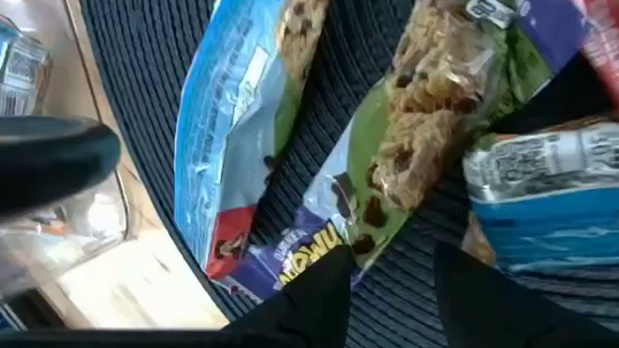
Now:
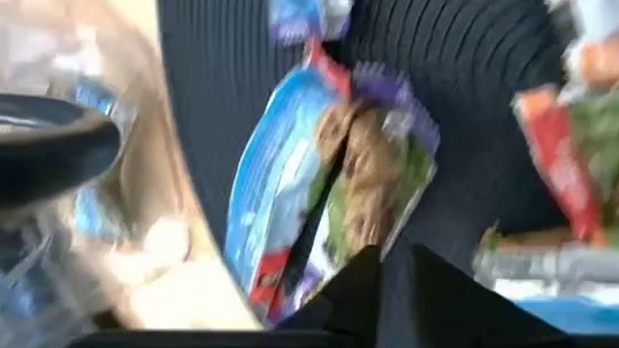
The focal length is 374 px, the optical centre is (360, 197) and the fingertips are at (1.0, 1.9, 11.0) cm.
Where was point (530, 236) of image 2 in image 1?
[551, 127]
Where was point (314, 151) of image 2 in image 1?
[277, 60]
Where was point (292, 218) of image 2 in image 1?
[255, 164]
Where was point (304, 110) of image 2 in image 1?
[260, 5]
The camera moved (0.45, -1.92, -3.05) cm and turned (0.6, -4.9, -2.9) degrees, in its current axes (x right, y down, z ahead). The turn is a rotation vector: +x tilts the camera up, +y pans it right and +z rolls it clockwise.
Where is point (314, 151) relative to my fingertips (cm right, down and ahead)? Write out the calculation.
Match in image 1: (277, 60)
Lens distortion: small
Corrected for the turn = (277, 60) rotated by (-0.6, 4.9, 2.9) degrees = (317, 63)
Disparity in y = 63 - 151 = -88 px
Pixels from centre = 63 - 197 = -134 px
Depth = (focal length * move down - pixels from centre * move ahead) / disparity = (374 * (-1.92) - (-134) * (-3.05)) / (-88) = (-718.08 - 408.7) / (-88) = -1126.78 / (-88) = 12.8 cm
Right of the camera = (x - centre x) * depth / focal length = (314 - 360) * 12.8 / 374 = -1.6 cm
Down from the camera = (y - centre y) * depth / focal length = (151 - 197) * 12.8 / 374 = -1.6 cm
From the fingertips = (right, down, depth) - fingertips = (-1.6, -1.6, 12.8) - (1.0, 1.9, 11.0) = (-2.6, -3.5, 1.8) cm
Between the fingers? no
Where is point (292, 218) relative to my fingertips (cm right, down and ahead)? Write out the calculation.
Match in image 1: (255, 164)
Lens distortion: small
Corrected for the turn = (255, 164) rotated by (-0.6, 4.9, 2.9) degrees = (290, 164)
Disparity in y = 164 - 218 = -54 px
Pixels from centre = 164 - 197 = -33 px
Depth = (focal length * move down - pixels from centre * move ahead) / disparity = (374 * (-1.92) - (-33) * (-3.05)) / (-54) = (-718.08 - 100.65) / (-54) = -818.73 / (-54) = 15.2 cm
Right of the camera = (x - centre x) * depth / focal length = (292 - 360) * 15.2 / 374 = -2.8 cm
Down from the camera = (y - centre y) * depth / focal length = (218 - 197) * 15.2 / 374 = 0.9 cm
From the fingertips = (right, down, depth) - fingertips = (-2.8, 0.9, 15.2) - (1.0, 1.9, 11.0) = (-3.8, -1.0, 4.2) cm
Between the fingers? no
